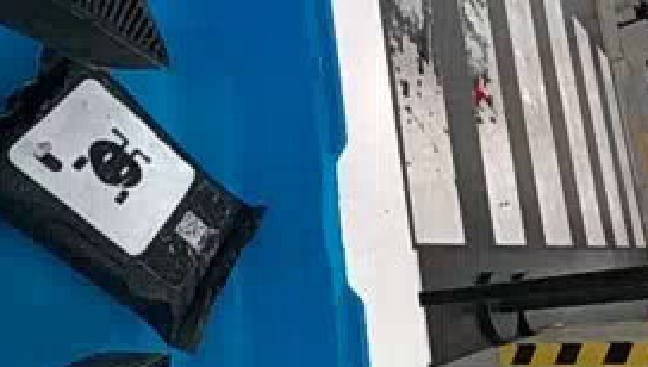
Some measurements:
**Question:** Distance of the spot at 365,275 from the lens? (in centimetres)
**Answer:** Around 40.9 cm.

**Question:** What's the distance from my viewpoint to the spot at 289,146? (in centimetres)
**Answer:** Around 30.3 cm.

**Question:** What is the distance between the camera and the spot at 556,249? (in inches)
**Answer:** Around 121.0 in.

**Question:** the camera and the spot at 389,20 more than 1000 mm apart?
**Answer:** Yes.

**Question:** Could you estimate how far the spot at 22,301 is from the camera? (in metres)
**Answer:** Around 0.226 m.

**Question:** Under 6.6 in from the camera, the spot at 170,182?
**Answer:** No.

